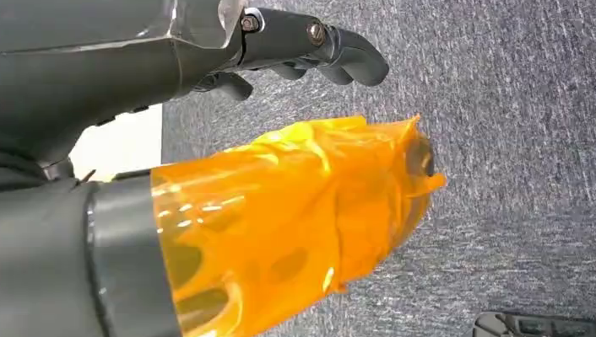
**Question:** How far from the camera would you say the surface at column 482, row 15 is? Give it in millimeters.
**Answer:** 609

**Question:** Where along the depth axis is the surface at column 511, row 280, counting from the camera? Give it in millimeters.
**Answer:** 553

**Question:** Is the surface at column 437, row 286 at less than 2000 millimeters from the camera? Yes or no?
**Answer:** yes

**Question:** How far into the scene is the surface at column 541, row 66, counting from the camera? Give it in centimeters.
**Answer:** 54.6

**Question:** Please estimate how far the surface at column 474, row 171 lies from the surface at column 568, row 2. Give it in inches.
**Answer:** 11.1

